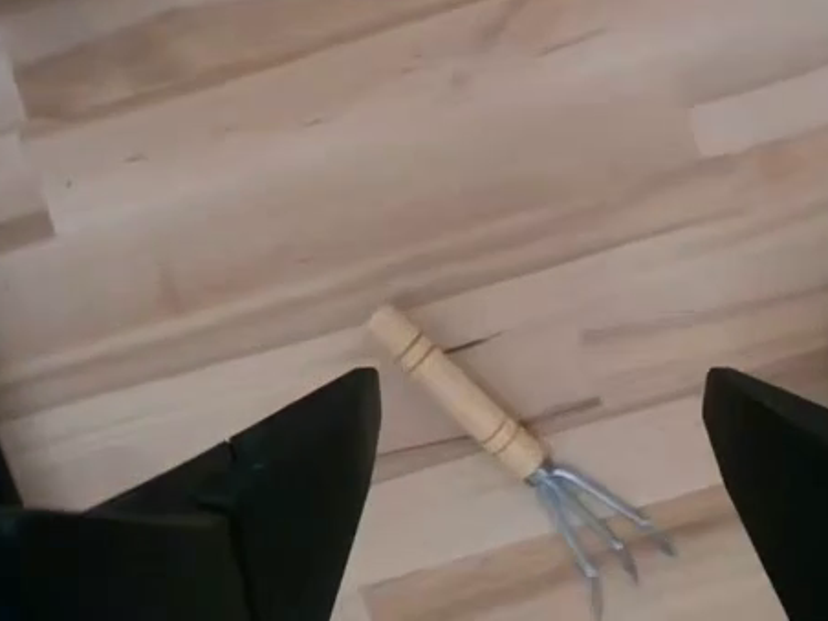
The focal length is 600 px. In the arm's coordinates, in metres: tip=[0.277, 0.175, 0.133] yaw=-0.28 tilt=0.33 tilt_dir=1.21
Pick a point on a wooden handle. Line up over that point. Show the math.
Wooden handle: pixel (495, 429)
Spot straight below the gripper: (510, 335)
Offset right in the image ≈ -0.007 m
Offset up in the image ≈ -0.036 m
Image right, in the arm's axes = (cos(yaw), sin(yaw)) = (cos(-0.28), sin(-0.28)) = (0.961, -0.276)
Image up, in the arm's axes = (-sin(yaw), cos(yaw)) = (0.276, 0.961)
Move = offset right × image right + offset up × image up = -0.007 × (0.961, -0.276) + (-0.036) × (0.276, 0.961) = (-0.017, -0.033) m
New position = tip + move = (0.277, 0.175) + (-0.017, -0.033) = (0.260, 0.142) m
Distance to move = √((-0.017)² + (-0.033)²) = 0.037 m
Lined up to begin with (within 0.02 m)? 0.037 ≥ 0.02, so no
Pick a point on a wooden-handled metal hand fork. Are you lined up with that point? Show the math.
Wooden-handled metal hand fork: pixel (565, 486)
Spot straight below the gripper: (510, 335)
Offset right in the image ≈ 0.023 m
Offset up in the image ≈ -0.066 m
Image right, in the arm's axes = (cos(yaw), sin(yaw)) = (cos(-0.28), sin(-0.28)) = (0.961, -0.276)
Image up, in the arm's axes = (-sin(yaw), cos(yaw)) = (0.276, 0.961)
Move = offset right × image right + offset up × image up = 0.023 × (0.961, -0.276) + (-0.066) × (0.276, 0.961) = (0.004, -0.070) m
New position = tip + move = (0.277, 0.175) + (0.004, -0.070) = (0.281, 0.105) m
Distance to move = √(0.004² + (-0.070)²) = 0.070 m
Lined up (within 0.02 m)? 0.070 ≥ 0.02, so no
